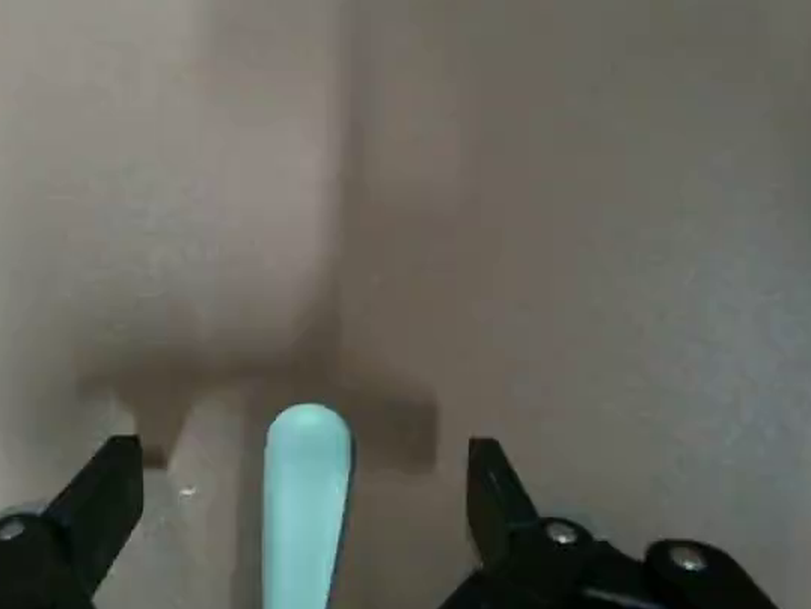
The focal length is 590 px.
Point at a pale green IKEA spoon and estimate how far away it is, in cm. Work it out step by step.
Pixel: (308, 440)
Endpoints: (264, 508), (344, 509)
Size in pixels = sqrt((344 - 264)**2 + (509 - 508)**2) = 80 px
Actual size ~ 2.1 cm
Distance = focal length * actual size / size in pixels = 590 * 2.1 / 80 = 15.5 cm
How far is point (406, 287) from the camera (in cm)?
14.9
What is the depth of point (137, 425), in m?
0.153
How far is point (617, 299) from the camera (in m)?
0.150
